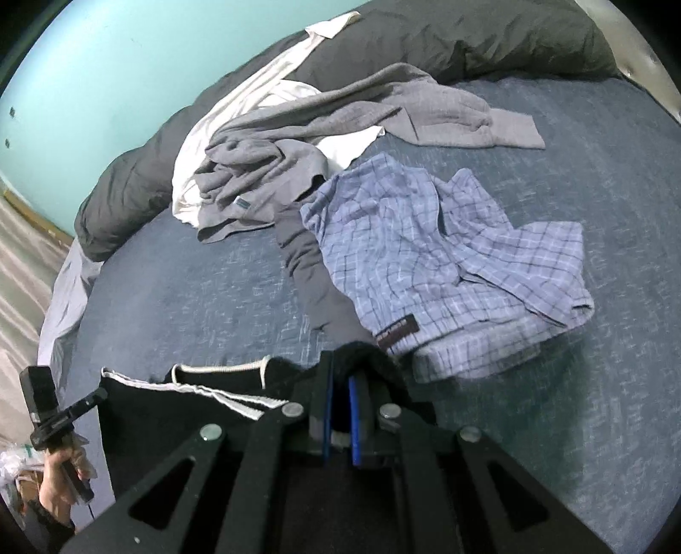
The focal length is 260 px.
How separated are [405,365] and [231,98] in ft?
1.871

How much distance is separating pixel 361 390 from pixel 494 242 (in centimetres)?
16.5

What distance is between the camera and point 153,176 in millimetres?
523

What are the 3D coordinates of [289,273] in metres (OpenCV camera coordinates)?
(-0.054, -0.018, 0.274)

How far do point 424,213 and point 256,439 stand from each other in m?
0.212

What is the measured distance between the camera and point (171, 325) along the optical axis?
33.9cm

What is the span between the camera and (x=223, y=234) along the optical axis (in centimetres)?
38.7

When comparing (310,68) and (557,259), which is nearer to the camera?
(557,259)

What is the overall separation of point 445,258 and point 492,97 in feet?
1.229

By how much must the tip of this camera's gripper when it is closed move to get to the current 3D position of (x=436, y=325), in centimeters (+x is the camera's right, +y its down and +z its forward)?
(5.8, -1.5, 2.3)

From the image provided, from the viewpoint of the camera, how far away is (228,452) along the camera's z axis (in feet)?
0.203

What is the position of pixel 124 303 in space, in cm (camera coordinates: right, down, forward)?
(-53.7, 3.3, 48.3)

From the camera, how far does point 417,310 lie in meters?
0.159

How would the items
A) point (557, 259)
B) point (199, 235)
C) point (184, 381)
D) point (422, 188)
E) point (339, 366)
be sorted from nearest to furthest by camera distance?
1. point (339, 366)
2. point (557, 259)
3. point (422, 188)
4. point (184, 381)
5. point (199, 235)

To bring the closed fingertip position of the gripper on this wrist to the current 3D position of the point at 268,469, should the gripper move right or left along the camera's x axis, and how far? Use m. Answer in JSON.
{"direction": "left", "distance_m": 0.019}

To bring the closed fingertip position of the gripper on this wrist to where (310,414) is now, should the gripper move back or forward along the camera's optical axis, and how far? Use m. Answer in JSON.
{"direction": "back", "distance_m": 0.051}

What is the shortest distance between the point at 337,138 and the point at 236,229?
0.213 metres

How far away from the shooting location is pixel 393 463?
0.061m

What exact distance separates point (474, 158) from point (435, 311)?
0.231 meters

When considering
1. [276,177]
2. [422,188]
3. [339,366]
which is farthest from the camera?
[276,177]

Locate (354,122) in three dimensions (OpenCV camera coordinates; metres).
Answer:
(0.024, -0.269, 0.356)

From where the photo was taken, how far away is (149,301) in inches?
16.17

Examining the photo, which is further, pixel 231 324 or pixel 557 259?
pixel 231 324

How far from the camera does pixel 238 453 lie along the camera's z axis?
6.2cm

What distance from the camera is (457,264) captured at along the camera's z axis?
183 millimetres

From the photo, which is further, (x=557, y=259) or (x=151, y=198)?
(x=151, y=198)

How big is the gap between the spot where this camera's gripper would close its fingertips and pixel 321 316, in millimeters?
89
